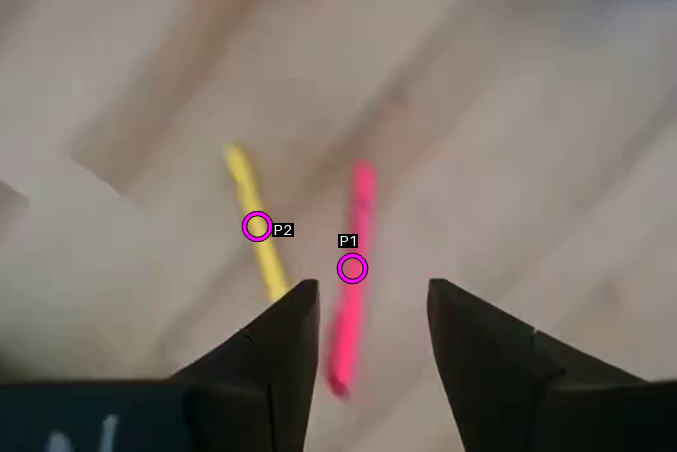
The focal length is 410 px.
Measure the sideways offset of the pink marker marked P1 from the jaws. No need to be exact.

Left: 4 millimeters.

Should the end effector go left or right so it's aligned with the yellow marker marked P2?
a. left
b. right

a. left

